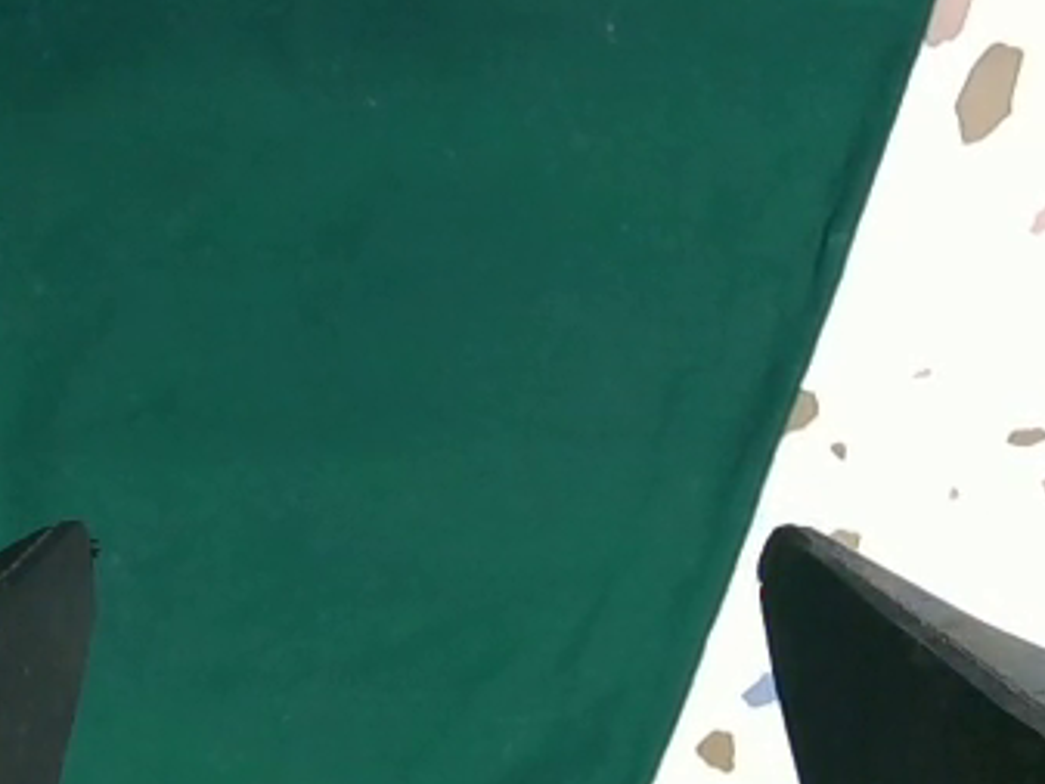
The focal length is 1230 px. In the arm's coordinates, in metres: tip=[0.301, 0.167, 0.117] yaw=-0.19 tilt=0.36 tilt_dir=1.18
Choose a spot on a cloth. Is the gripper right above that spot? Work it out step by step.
Cloth: at (196, 113)
Where the gripper would land: (391, 231)
Gap right in the image ~ -0.035 m
Gap up in the image ~ 0.025 m
Image right, in the arm's axes = (cos(yaw), sin(yaw)) = (cos(-0.19), sin(-0.19)) = (0.982, -0.189)
Image up, in the arm's axes = (-sin(yaw), cos(yaw)) = (0.189, 0.982)
Move = gap right * image right + gap up * image up = -0.035 * (0.982, -0.189) + 0.025 * (0.189, 0.982) = (-0.030, 0.031) m
Target = tip + move = (0.301, 0.167) + (-0.030, 0.031) = (0.271, 0.198) m
Length of the move = sqrt((-0.030)**2 + 0.031**2) = 0.043 m
Lined up (within 0.02 m)? 0.043 >= 0.02, so no
